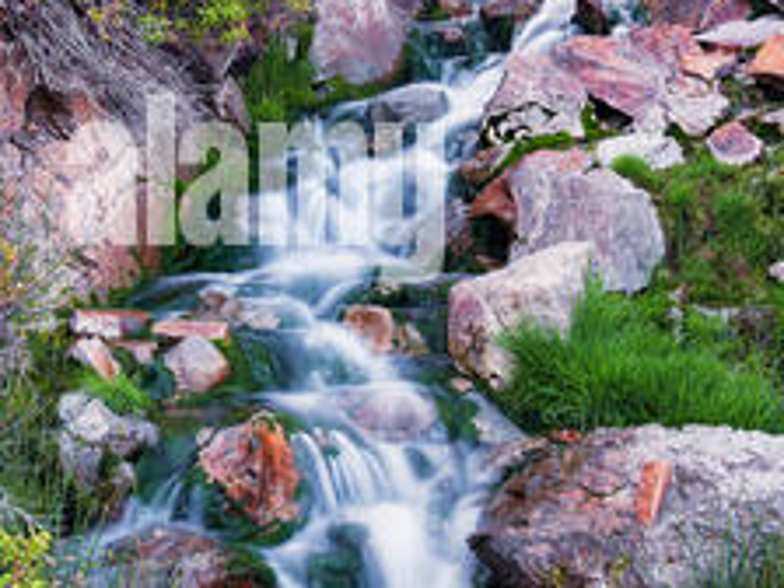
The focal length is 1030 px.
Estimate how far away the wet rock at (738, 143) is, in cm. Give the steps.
Edges: (705, 144), (764, 144)
Real span ≈ 41.7 cm
Apparent span = 764 - 705 = 59 px
Depth = focal length · real span / apparent span = 1030 · 41.7 / 59 = 728.0 cm
